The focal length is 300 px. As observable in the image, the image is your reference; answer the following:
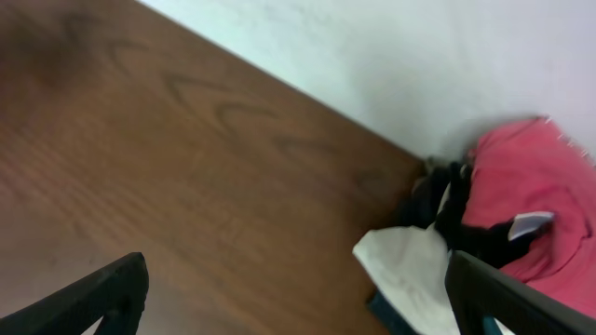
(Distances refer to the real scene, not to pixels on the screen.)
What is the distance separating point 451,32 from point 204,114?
345mm

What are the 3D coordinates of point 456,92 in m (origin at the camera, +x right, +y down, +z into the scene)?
(0.202, -0.092, 0.376)

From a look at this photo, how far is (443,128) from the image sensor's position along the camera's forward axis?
43.5 cm

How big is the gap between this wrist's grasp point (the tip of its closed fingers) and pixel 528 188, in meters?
0.271

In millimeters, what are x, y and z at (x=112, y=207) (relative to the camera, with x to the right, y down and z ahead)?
(-236, 53, 387)

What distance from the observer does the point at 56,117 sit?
0.418 m

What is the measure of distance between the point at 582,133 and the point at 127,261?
1.512ft

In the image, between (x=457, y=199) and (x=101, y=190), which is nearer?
(x=457, y=199)

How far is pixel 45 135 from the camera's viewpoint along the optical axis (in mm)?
406

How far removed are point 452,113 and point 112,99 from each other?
19.12 inches

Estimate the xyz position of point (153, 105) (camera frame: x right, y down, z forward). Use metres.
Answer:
(-0.214, -0.091, 0.454)

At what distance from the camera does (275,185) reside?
441 millimetres

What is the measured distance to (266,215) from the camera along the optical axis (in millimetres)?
422

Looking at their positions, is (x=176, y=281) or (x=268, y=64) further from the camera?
(x=268, y=64)

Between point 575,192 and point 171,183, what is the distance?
0.437 meters

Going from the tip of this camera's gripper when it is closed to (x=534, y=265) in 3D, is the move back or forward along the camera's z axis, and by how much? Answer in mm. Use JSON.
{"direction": "forward", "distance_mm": 175}

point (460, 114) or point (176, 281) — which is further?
point (460, 114)

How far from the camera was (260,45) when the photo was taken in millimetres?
472

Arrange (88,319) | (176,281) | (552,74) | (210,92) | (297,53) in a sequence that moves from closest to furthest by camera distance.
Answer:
(88,319) → (552,74) → (176,281) → (297,53) → (210,92)

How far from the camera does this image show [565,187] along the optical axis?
0.254m

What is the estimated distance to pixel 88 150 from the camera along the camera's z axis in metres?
0.409

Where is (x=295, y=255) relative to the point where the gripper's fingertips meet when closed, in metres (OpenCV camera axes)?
(0.001, 0.086, 0.314)

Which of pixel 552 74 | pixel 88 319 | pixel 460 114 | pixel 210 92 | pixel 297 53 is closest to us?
pixel 88 319

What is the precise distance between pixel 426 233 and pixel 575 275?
0.429ft

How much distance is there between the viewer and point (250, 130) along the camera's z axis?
469 millimetres

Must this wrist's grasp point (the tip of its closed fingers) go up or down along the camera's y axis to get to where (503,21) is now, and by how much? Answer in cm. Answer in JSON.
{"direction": "up", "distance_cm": 17.5}

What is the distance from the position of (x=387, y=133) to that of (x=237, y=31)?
0.958 ft
